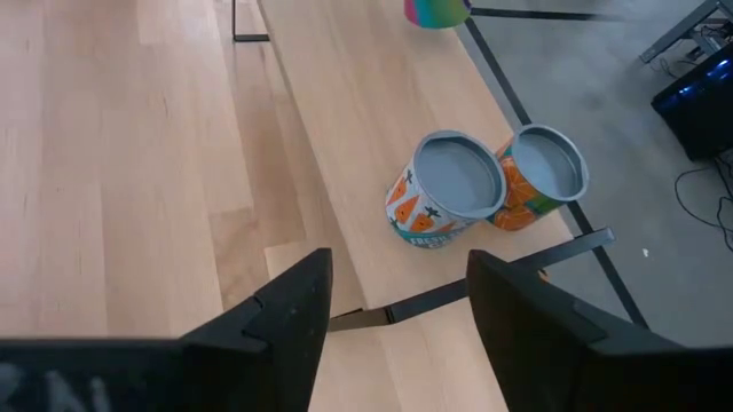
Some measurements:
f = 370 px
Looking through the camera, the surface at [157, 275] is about 1.1 ft away.
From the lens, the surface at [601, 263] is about 5.4 ft away.
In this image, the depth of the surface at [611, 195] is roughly 6.1 ft.
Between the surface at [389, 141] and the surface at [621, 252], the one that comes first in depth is the surface at [389, 141].
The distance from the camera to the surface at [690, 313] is 5.5 ft.
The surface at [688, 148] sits 7.3 ft from the camera.
